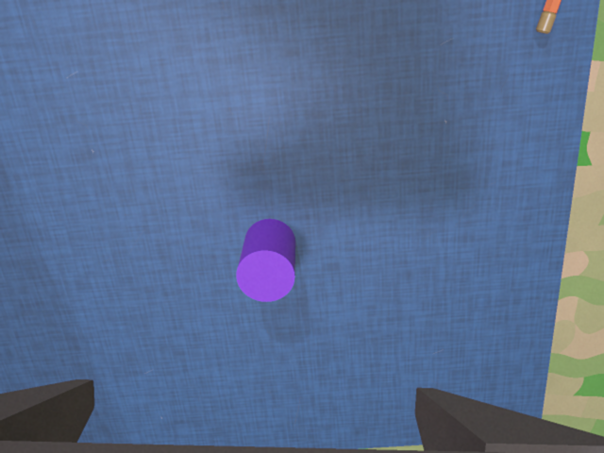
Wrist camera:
From this vantage point, how far off is the cylinder at <267, 260>? Use a full sentence.
Answer:
In this image, the depth of the cylinder at <267, 260> is roughly 10.9 in.
Estimate the distance that separates pixel <308, 183> and the cylinder at <267, 260>. Use a full sentence.
Answer:
The distance separating pixel <308, 183> and the cylinder at <267, 260> is roughly 2.3 in.
Which is nearer in depth, pixel <308, 183> or pixel <295, 353>? Use a full sentence.
Answer:
Between pixel <308, 183> and pixel <295, 353>, the lens is nearest to pixel <308, 183>.
Any idea how far pixel <212, 190> is from pixel <510, 402>? Use a full sentence.
Answer:
Pixel <510, 402> lies at a distance from pixel <212, 190> of about 10.6 in.
